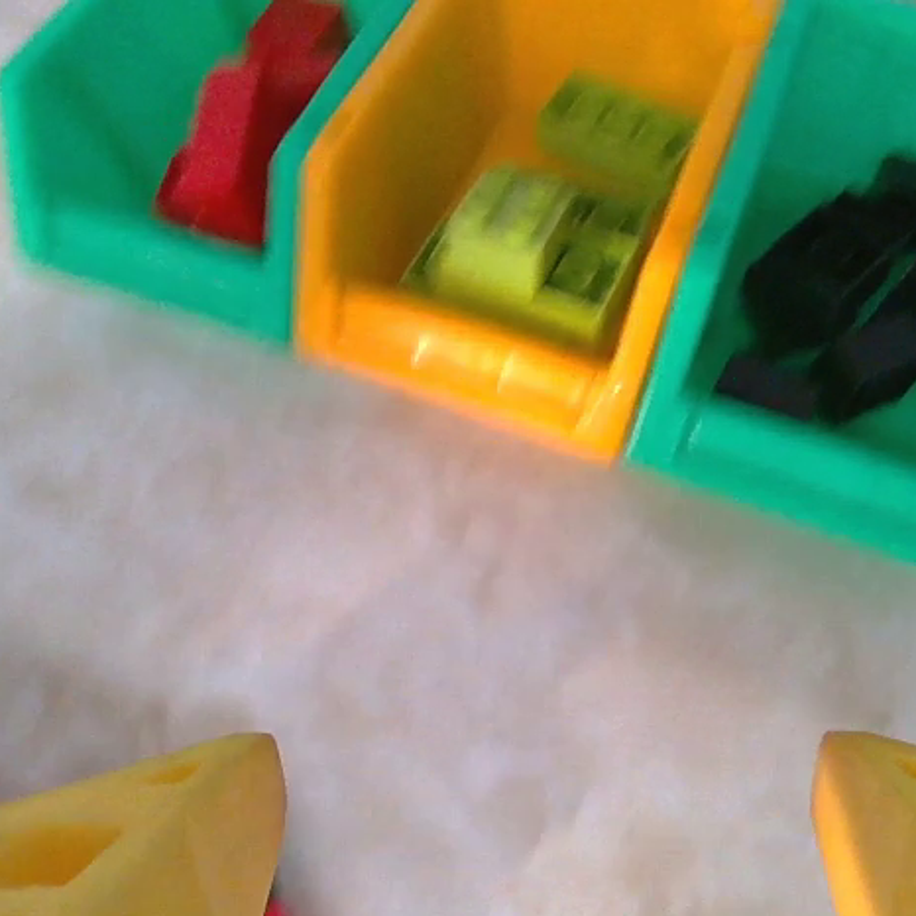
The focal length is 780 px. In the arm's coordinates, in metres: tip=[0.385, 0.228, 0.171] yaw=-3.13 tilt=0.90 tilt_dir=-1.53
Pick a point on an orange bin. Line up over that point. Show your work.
Orange bin: at (447, 107)
Going straight down, the gripper lands at: (566, 818)
Error right in the image ~ -0.041 m
Error up in the image ~ 0.247 m
Image right, in the arm's axes = (cos(yaw), sin(yaw)) = (cos(-3.13), sin(-3.13)) = (-1.000, -0.012)
Image up, in the arm's axes = (-sin(yaw), cos(yaw)) = (0.012, -1.000)
Move = error right * image right + error up * image up = -0.041 * (-1.000, -0.012) + 0.247 * (0.012, -1.000) = (0.044, -0.247) m
New position = tip + move = (0.385, 0.228) + (0.044, -0.247) = (0.429, -0.019) m
Length of the move = sqrt(0.044**2 + (-0.247)**2) = 0.251 m
Lined up before the move (within 0.02 m)? 0.251 >= 0.02, so no
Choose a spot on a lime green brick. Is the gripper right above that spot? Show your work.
Lime green brick: at (604, 128)
Going straight down, the gripper lands at: (566, 818)
Error right in the image ~ 0.020 m
Error up in the image ~ 0.261 m
Image right, in the arm's axes = (cos(yaw), sin(yaw)) = (cos(-3.13), sin(-3.13)) = (-1.000, -0.012)
Image up, in the arm's axes = (-sin(yaw), cos(yaw)) = (0.012, -1.000)
Move = error right * image right + error up * image up = 0.020 * (-1.000, -0.012) + 0.261 * (0.012, -1.000) = (-0.017, -0.261) m
New position = tip + move = (0.385, 0.228) + (-0.017, -0.261) = (0.368, -0.033) m
Length of the move = sqrt((-0.017)**2 + (-0.261)**2) = 0.262 m
Lined up (within 0.02 m)? 0.262 >= 0.02, so no
